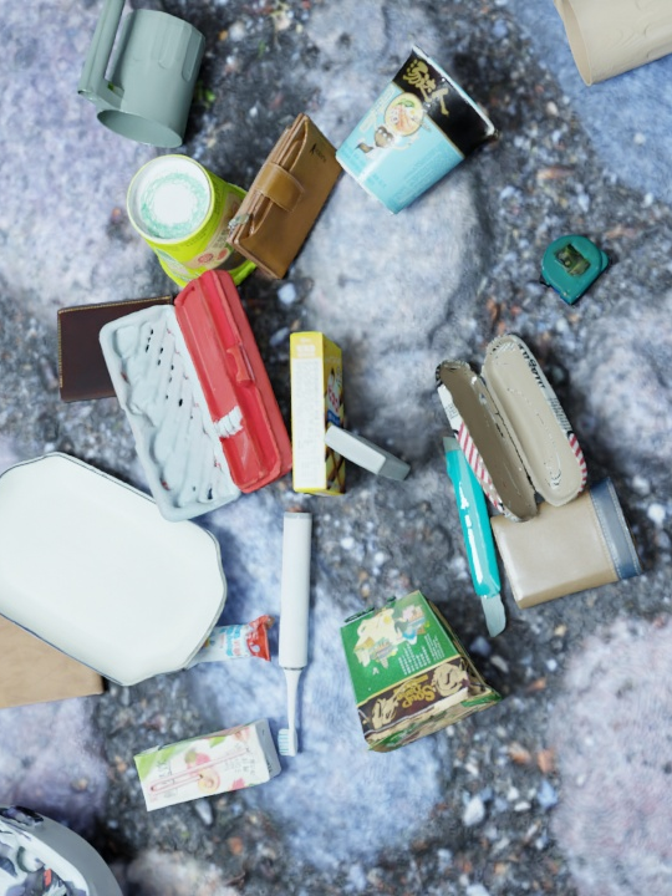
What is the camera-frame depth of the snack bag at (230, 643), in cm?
105.4
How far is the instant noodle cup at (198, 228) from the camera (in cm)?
104.5
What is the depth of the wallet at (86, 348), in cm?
110.4
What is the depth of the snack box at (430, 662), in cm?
98.7
